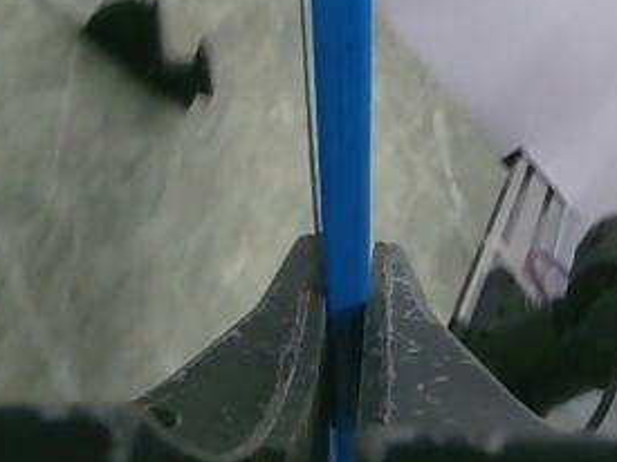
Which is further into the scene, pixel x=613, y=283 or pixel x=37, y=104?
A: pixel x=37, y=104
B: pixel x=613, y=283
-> B: pixel x=613, y=283
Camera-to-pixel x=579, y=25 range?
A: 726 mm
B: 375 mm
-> A: 726 mm
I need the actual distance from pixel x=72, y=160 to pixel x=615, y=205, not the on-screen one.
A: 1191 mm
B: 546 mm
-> B: 546 mm
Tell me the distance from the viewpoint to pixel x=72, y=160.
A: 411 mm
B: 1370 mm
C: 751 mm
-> A: 411 mm
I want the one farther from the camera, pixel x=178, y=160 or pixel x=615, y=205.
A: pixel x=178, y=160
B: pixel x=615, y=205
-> B: pixel x=615, y=205
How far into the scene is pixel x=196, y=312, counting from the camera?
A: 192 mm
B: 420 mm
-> B: 420 mm
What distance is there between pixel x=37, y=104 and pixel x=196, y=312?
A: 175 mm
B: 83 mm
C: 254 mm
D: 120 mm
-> D: 120 mm
